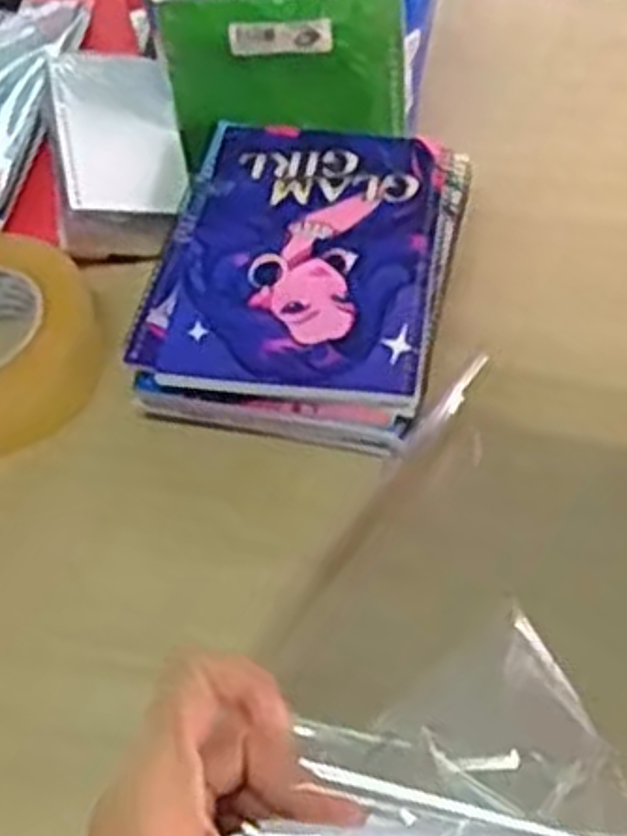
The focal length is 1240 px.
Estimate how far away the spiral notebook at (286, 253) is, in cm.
75.7
